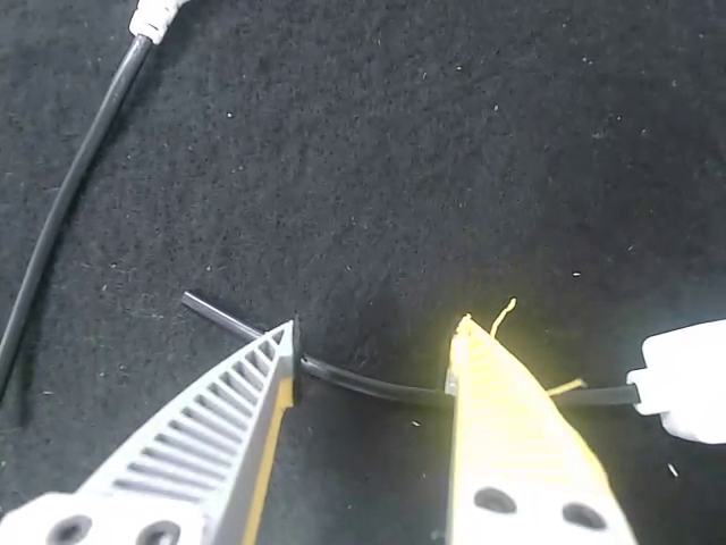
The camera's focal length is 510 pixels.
### Find the depth of the surface at x=98, y=481.
[a] 7.9 centimetres
[b] 15.4 centimetres
[c] 4.0 centimetres
[d] 2.1 centimetres
a

### How far does the surface at x=338, y=491 lie from the point of view of this shot?
[a] 6.6 centimetres
[b] 3.1 centimetres
[c] 1.4 centimetres
[d] 14.3 centimetres
d

### distance camera the surface at x=314, y=42
[a] 67.8 centimetres
[b] 34.0 centimetres
[c] 17.0 centimetres
c

### how far away is the surface at x=314, y=42 from the surface at x=61, y=395
[a] 13.4 centimetres
[b] 9.1 centimetres
[c] 19.8 centimetres
a

